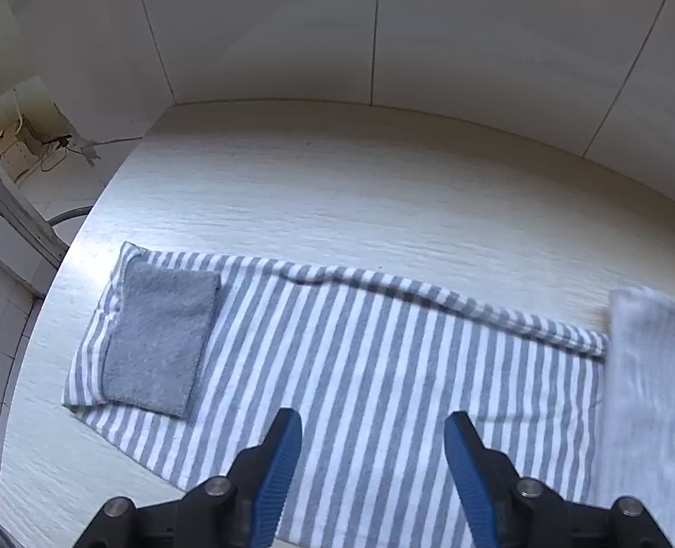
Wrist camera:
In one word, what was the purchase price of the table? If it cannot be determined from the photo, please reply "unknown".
Unknown
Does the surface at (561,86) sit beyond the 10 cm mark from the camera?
yep
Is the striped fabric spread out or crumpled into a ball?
Spread out
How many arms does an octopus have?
Eight arms
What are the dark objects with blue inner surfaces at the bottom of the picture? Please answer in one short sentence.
They are the two fingers of a gripper.
